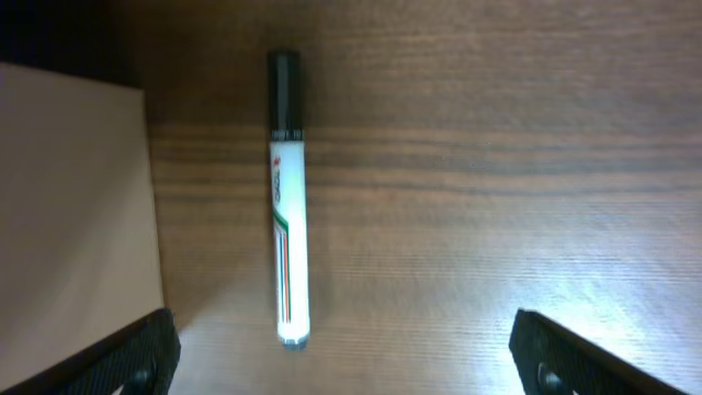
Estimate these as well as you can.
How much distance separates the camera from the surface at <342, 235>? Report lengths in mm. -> 173 millimetres
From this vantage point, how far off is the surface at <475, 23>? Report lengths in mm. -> 151 millimetres
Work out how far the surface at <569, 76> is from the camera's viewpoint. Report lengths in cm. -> 15.0 centimetres
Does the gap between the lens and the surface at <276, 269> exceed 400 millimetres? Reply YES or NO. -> NO
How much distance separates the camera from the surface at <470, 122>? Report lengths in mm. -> 158 millimetres
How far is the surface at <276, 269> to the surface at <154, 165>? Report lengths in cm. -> 8.2 centimetres
